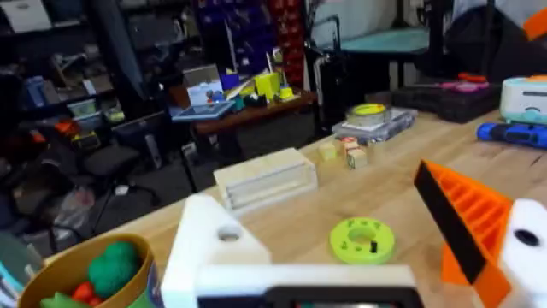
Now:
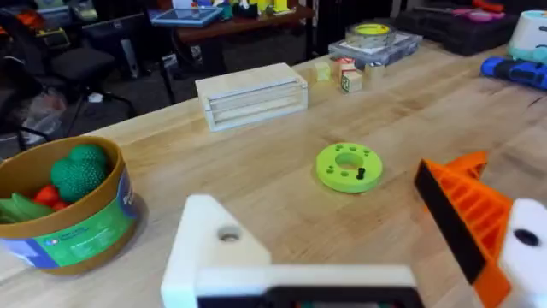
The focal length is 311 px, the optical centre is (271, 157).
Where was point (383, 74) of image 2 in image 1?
[385, 148]
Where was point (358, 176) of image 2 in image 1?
[372, 250]
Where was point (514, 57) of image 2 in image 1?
[508, 120]
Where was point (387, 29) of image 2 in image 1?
[383, 108]
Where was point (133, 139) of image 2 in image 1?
[159, 230]
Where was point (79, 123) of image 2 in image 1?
[105, 215]
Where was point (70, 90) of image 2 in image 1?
[99, 185]
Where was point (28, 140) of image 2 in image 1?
[58, 236]
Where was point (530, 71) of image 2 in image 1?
[524, 132]
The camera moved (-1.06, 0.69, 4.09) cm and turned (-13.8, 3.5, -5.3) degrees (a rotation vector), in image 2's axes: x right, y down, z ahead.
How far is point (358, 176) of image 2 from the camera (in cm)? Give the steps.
Same point in image 1: (372, 250)
Lens distortion: small
With the camera's turn undone = (372, 250) rotated by (13.8, -3.5, 5.3) degrees = (342, 179)
Disparity in x = 342 - 358 = -16 px
Pixels from centre = 342 - 271 = 71 px
Depth = (focal length × move right - pixels from centre × move ahead) / disparity = (311 × (-1.06) - 71 × 4.09) / (-16) = (-329.66 - 290.39) / (-16) = -620.05 / (-16) = 38.8 cm
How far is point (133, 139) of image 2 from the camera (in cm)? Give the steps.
Same point in image 1: (159, 230)
Lens distortion: small
With the camera's turn undone = (159, 230) rotated by (13.8, -3.5, 5.3) degrees = (137, 143)
Disparity in x = 137 - 133 = 4 px, too small to triangulate
Depth by eye ≈ 54.3 cm
